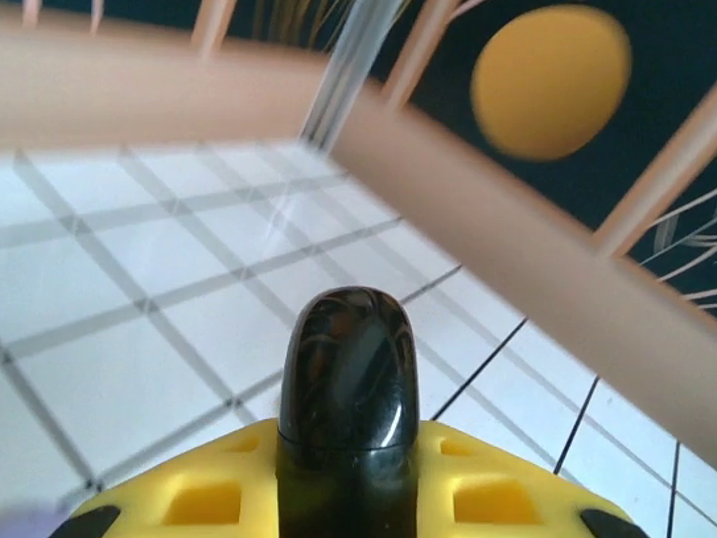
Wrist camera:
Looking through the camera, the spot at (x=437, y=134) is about 725 millimetres away.
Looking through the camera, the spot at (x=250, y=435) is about 82 millimetres away.
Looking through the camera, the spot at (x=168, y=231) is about 456 millimetres away.
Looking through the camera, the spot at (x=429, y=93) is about 718 millimetres away.
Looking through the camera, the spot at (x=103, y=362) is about 326 millimetres away.
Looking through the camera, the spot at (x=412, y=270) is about 601 millimetres away.
